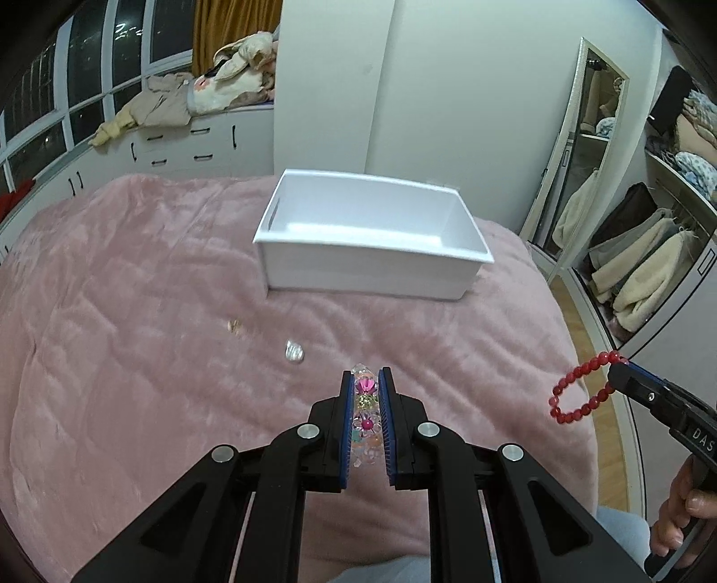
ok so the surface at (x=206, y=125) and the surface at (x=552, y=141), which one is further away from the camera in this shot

the surface at (x=206, y=125)

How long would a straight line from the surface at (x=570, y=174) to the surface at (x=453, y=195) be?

1855mm

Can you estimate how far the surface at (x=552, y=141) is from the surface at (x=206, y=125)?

1747mm

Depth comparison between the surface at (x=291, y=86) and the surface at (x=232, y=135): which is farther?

the surface at (x=232, y=135)

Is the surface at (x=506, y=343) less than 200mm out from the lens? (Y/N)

N

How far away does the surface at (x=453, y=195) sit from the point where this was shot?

415mm

